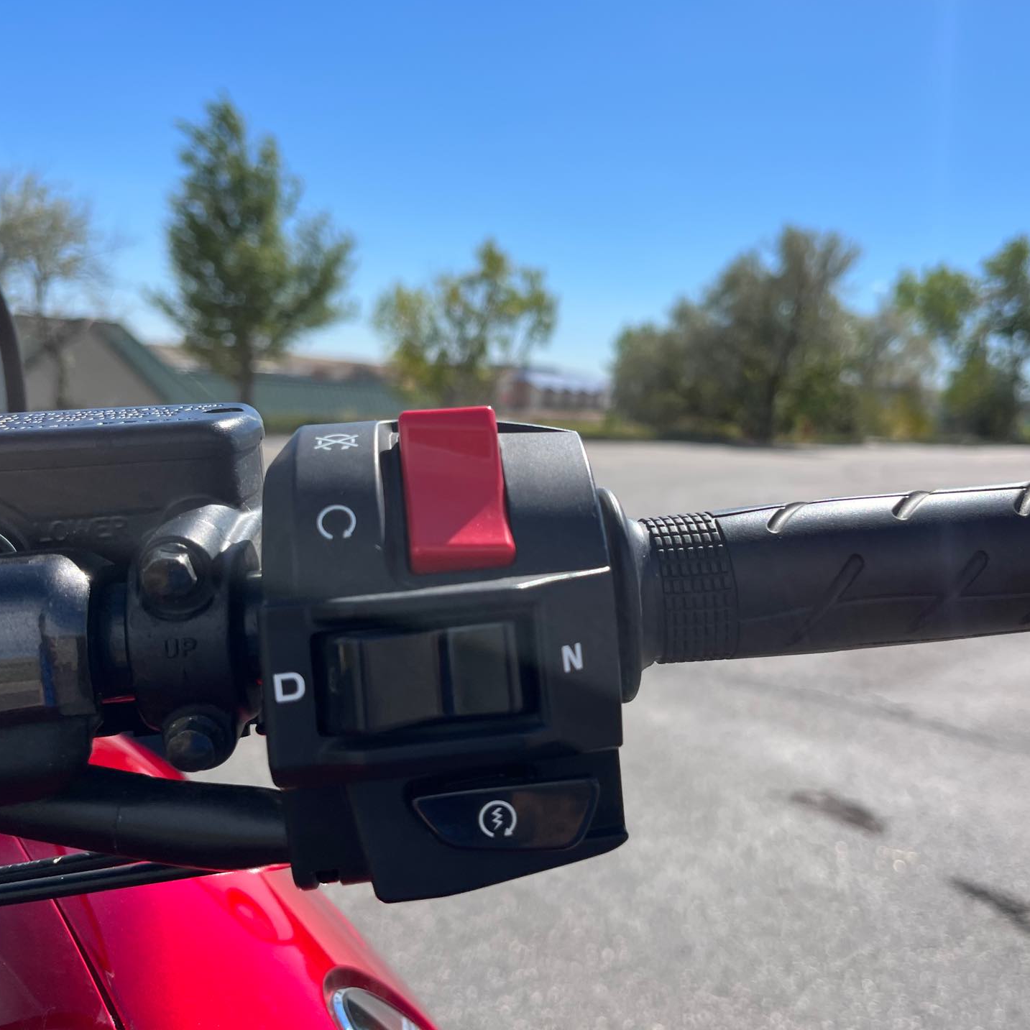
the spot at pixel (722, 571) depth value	28.4 cm
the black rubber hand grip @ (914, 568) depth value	28.2 cm
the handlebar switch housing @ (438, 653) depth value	23.8 cm
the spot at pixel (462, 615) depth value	24.0 cm
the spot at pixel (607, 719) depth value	25.0 cm
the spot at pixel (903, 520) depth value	28.5 cm
